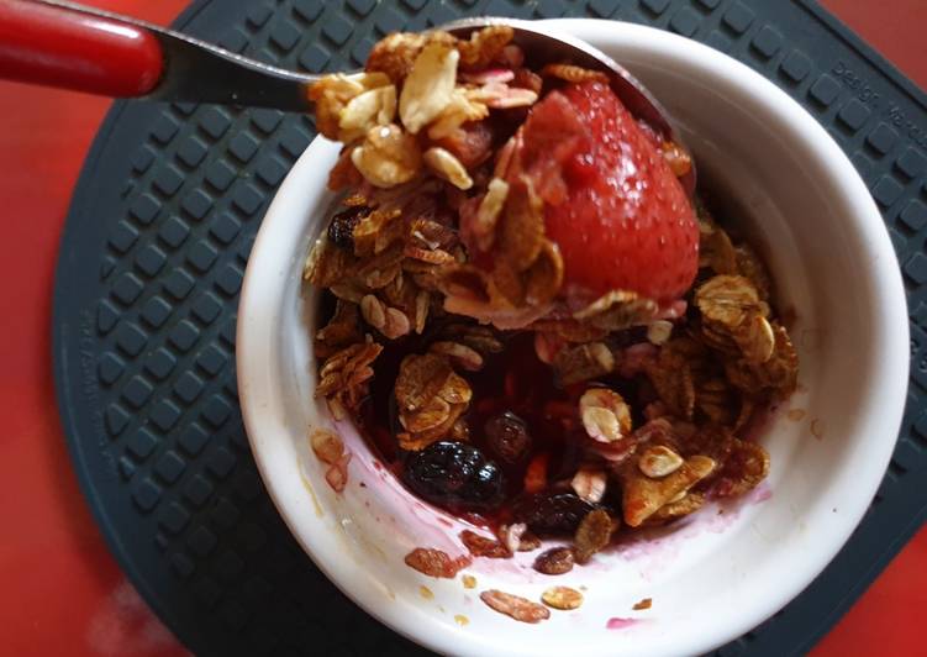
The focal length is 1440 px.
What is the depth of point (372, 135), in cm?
18.4
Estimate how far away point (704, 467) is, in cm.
21.9
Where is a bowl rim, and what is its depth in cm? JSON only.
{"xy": [888, 345], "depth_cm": 20.4}
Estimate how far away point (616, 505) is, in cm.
22.5
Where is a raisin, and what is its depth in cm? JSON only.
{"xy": [456, 477], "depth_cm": 22.5}
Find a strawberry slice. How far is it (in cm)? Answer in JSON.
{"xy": [609, 196], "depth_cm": 18.2}
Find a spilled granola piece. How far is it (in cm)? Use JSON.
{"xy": [515, 606], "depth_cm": 21.5}
